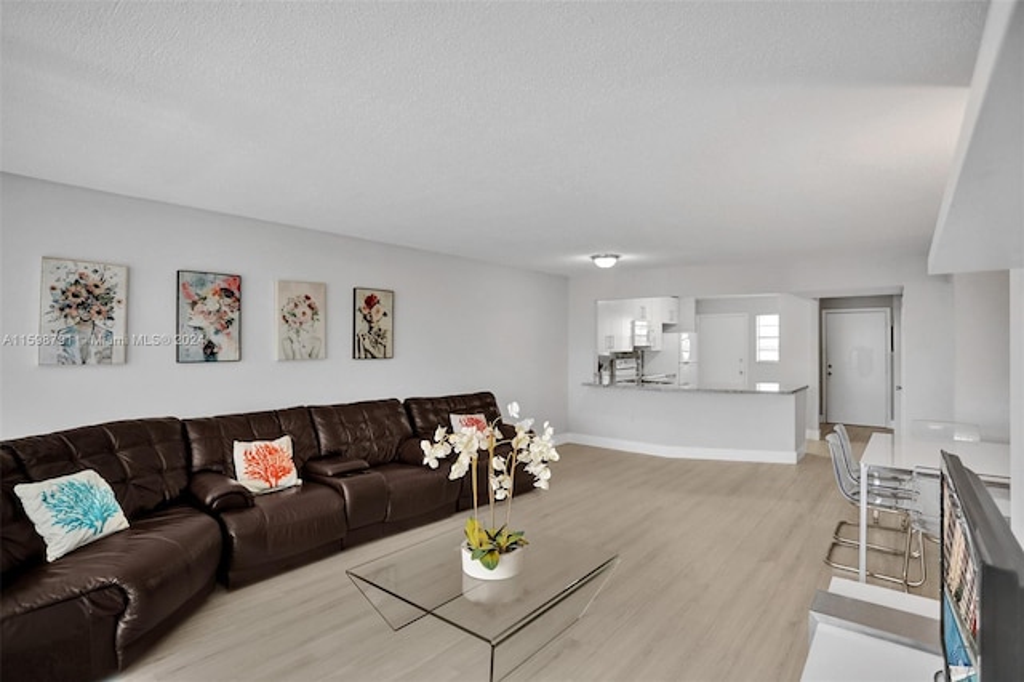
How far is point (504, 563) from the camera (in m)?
2.590
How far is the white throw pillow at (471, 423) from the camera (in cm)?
538.5
